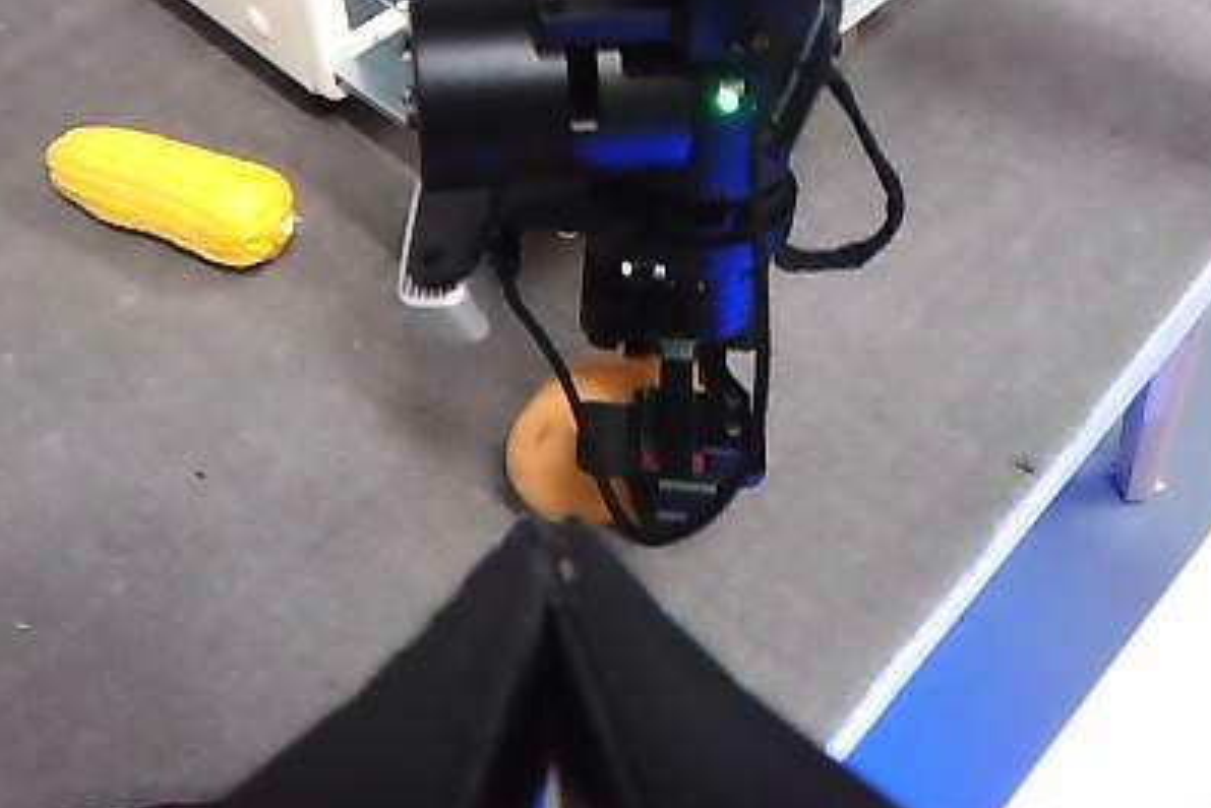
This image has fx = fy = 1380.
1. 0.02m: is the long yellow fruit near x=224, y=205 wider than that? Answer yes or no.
yes
